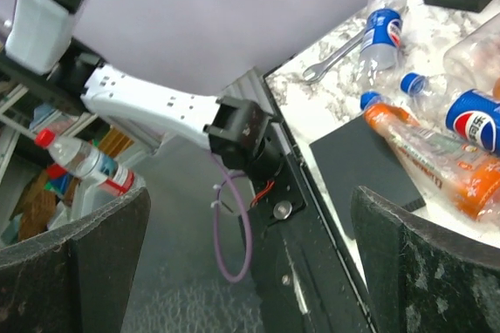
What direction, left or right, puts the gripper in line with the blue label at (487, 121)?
To reach the blue label at (487, 121), the hand has to go right.
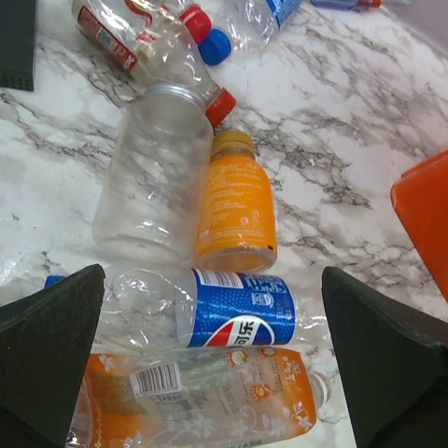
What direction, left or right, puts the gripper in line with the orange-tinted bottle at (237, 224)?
To reach the orange-tinted bottle at (237, 224), the hand has to go right.
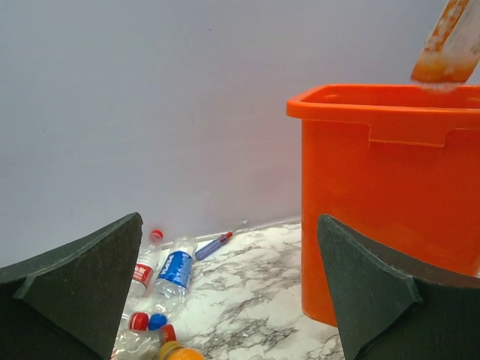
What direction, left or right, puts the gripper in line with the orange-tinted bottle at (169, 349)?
To reach the orange-tinted bottle at (169, 349), the hand has to go left.
